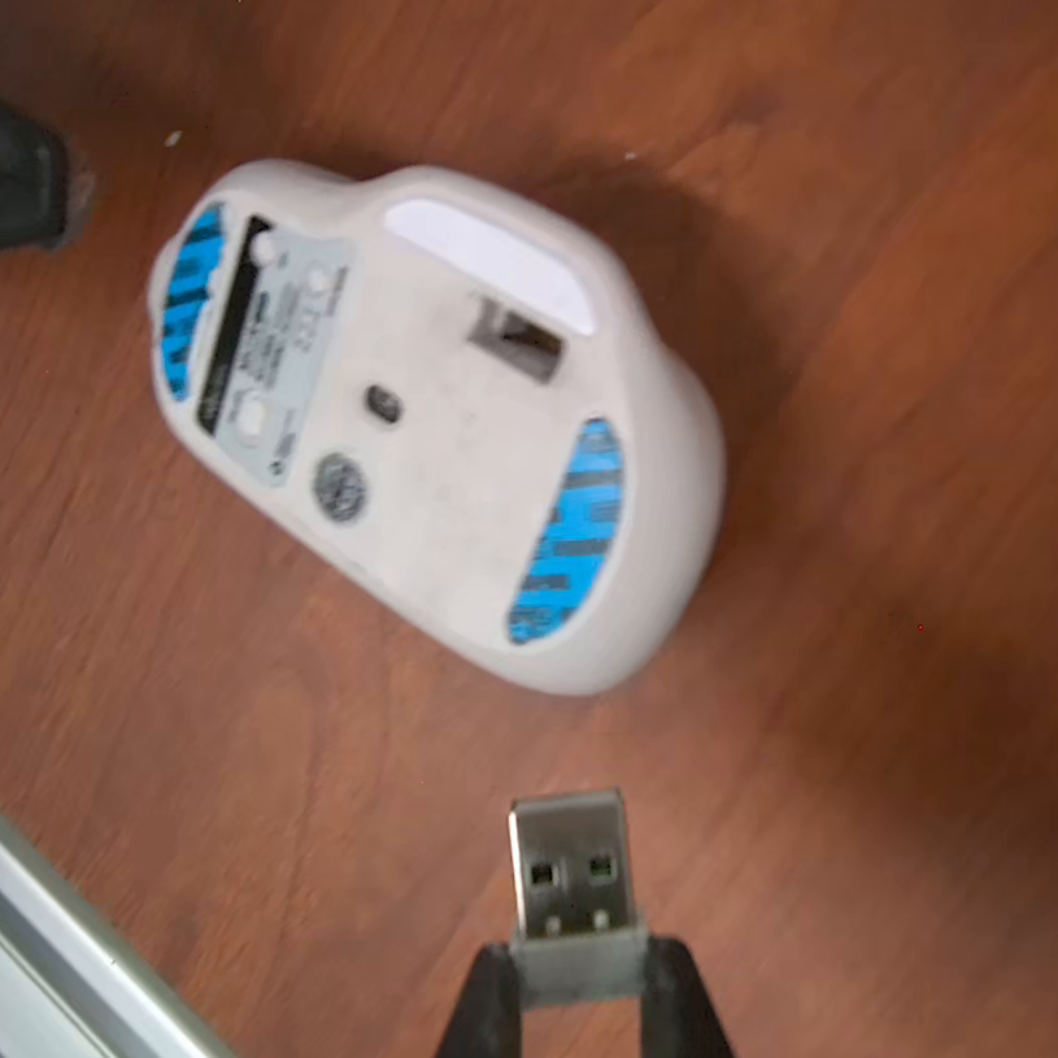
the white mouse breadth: 6.5 centimeters
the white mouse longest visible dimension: 10.6 centimeters
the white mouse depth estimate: 13.9 centimeters
